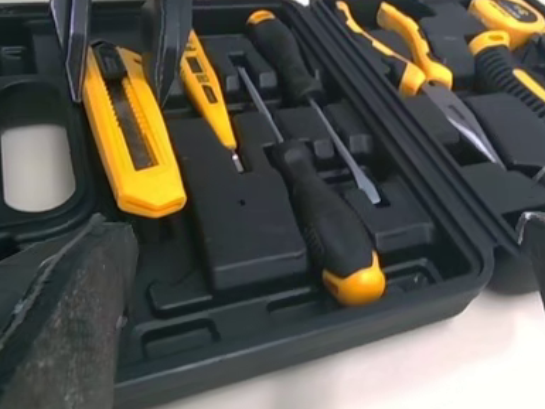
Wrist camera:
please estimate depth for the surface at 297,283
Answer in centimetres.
I'd say 21.0 centimetres.
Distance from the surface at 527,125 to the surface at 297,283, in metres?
Just about 0.157 metres.
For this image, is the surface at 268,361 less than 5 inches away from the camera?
Nope
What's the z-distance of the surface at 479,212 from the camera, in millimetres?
About 230 millimetres from the camera.
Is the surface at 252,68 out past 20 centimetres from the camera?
Yep
